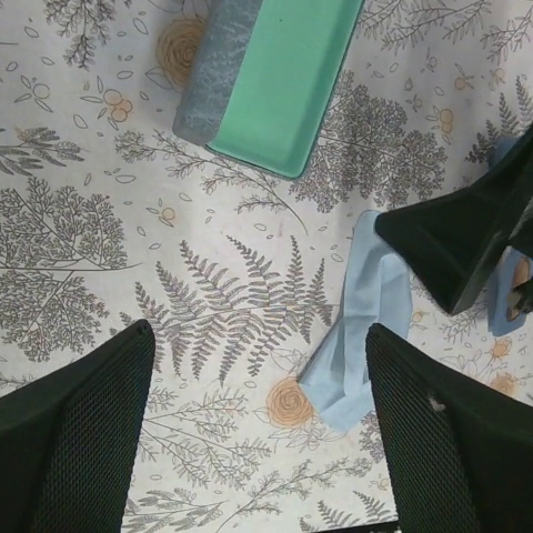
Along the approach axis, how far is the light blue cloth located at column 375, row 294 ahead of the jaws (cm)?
11.9
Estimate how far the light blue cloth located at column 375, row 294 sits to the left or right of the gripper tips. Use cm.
right by 7.6
